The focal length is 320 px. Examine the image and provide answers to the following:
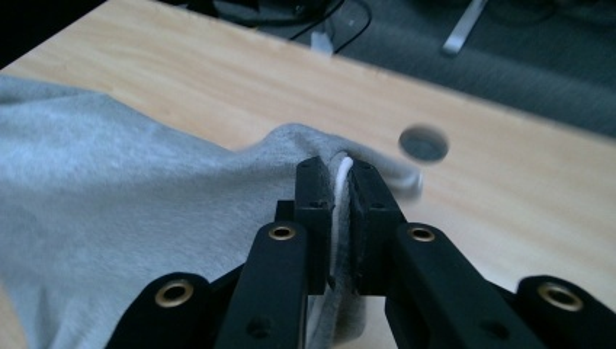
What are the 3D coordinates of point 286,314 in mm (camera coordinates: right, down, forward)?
(-3, 22, 49)

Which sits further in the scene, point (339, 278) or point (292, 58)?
point (292, 58)

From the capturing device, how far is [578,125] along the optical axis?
3.675 feet

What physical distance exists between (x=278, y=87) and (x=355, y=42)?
1.21 m

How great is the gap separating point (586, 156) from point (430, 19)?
4.733 feet

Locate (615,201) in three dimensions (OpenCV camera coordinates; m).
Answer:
(0.273, 0.024, 0.279)

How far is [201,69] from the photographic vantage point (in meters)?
0.41

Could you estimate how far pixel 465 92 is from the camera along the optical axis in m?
1.24

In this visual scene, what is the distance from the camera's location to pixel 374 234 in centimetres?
7.7

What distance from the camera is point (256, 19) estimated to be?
5.200ft

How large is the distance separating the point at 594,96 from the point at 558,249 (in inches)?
52.38

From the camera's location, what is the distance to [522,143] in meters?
0.32

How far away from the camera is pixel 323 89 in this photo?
37.7cm

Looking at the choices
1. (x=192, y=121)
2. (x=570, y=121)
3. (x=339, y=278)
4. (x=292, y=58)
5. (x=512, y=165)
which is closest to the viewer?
(x=339, y=278)

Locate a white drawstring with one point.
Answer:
(339,175)

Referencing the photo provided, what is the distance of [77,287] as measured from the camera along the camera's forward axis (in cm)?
21.8

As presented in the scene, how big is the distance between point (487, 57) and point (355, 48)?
0.56 metres
